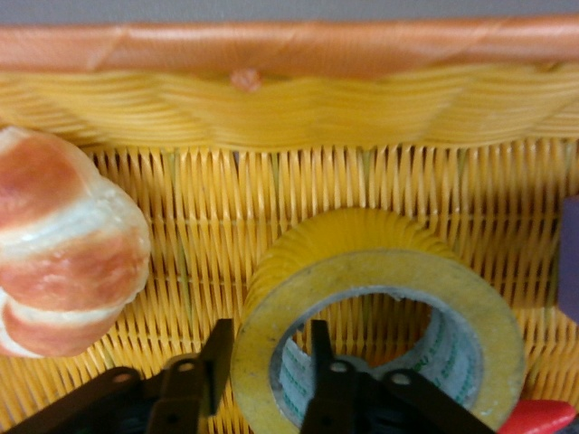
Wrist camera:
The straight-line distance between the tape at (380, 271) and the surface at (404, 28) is 7.3cm.
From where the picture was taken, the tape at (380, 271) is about 11.9cm away.
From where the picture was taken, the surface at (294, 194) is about 16.2cm away.
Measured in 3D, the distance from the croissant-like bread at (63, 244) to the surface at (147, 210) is 4.7cm.
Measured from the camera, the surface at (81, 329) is 13.8cm away.
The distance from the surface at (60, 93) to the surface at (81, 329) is 8.9cm.
